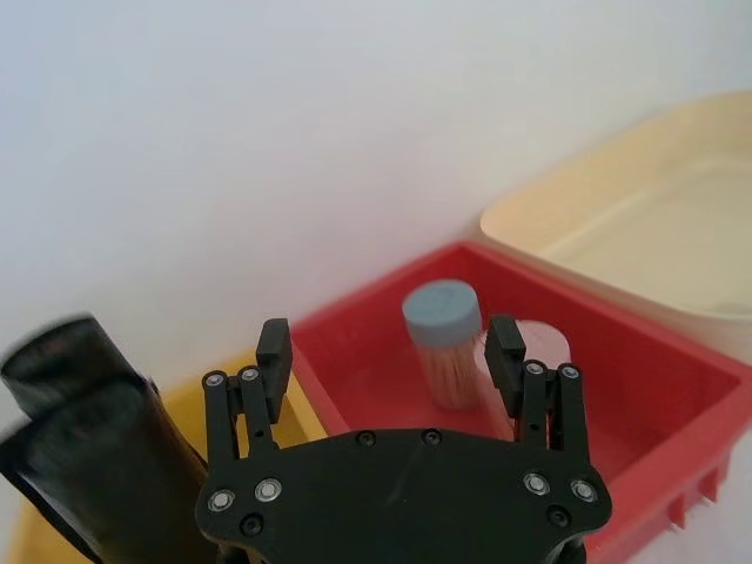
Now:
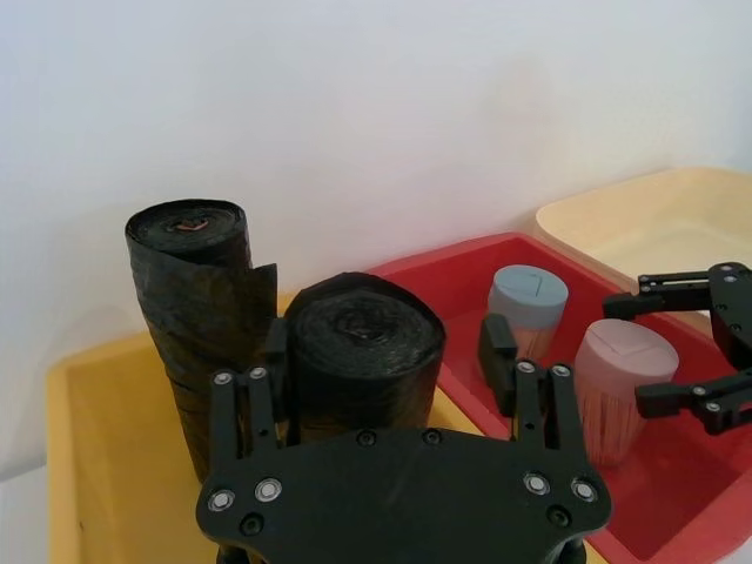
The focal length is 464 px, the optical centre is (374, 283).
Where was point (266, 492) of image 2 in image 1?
on the gripper
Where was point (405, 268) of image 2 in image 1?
[339, 310]
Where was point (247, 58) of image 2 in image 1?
[94, 187]
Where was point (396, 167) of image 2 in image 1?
[288, 224]
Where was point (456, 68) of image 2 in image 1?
[316, 116]
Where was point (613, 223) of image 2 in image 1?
[598, 193]
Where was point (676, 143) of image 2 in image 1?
[653, 84]
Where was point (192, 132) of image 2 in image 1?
[73, 259]
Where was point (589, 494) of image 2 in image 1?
on the gripper
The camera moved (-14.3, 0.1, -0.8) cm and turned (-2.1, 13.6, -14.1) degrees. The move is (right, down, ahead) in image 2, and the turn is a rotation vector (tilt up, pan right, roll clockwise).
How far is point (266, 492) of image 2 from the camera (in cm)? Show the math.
In image 1: it moves with the camera, so can't triangulate
Depth by eye ≈ 10.1 cm
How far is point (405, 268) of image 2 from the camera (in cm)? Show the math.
In image 1: (339, 310)
Lens distortion: small
With the camera's turn undone = (339, 310) rotated by (2.1, -13.6, 14.1) degrees = (221, 270)
Disparity in x = 221 − 405 = -184 px
Pixels from centre = 221 − 374 = -153 px
Depth = (focal length × move right − pixels from centre × move ahead) ÷ disparity = (464 × (-14.3) − (-153) × (-0.8)) ÷ (-184) = (-6635.2 − 122.4) ÷ (-184) = -6757.6 ÷ (-184) = 36.7 cm
